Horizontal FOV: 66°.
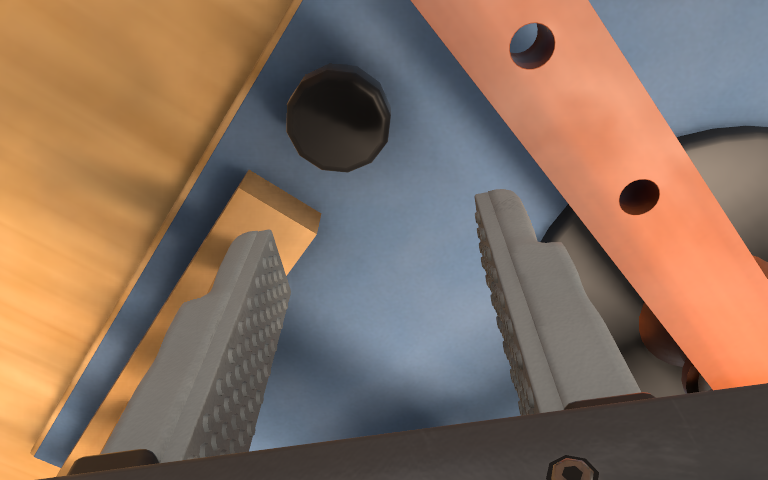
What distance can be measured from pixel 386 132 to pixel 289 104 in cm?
3.3

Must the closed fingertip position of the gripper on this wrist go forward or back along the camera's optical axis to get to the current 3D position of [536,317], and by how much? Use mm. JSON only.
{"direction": "back", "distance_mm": 55}

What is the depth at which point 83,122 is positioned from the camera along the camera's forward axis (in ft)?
0.784

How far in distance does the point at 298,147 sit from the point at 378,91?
33 millimetres

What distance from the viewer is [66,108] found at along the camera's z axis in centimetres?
23.6

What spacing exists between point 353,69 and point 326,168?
0.113 ft

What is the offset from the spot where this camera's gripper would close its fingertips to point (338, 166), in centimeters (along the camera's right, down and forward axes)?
(-1.4, -2.7, 5.2)

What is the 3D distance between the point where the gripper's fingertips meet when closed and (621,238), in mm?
66

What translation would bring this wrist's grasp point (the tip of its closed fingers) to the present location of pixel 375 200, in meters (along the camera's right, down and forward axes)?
(-0.002, -0.017, 0.089)

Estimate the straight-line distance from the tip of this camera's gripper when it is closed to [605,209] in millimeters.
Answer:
61

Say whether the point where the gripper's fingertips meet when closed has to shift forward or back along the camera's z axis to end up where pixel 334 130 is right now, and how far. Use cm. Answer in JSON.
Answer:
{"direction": "forward", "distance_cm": 4.5}

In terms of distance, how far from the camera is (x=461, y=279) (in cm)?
26.0

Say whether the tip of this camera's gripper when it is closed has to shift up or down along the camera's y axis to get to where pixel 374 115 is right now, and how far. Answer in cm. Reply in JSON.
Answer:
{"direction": "up", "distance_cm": 4.2}

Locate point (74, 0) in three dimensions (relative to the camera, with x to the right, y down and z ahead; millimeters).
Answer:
(-113, -87, 217)

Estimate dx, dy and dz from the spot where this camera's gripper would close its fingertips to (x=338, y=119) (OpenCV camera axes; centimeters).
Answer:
(-1.4, -4.1, 4.4)

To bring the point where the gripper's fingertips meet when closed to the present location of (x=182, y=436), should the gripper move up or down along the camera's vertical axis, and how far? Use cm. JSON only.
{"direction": "down", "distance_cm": 2.9}

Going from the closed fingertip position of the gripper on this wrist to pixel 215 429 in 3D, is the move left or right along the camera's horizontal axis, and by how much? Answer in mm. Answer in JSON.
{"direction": "left", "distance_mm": 27}

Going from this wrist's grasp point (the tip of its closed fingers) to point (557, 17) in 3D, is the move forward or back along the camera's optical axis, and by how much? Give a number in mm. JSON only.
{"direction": "back", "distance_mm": 20}

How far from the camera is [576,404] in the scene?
7.8cm

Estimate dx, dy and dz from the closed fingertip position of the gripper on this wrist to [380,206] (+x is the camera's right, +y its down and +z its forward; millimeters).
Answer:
(0, -15, 90)
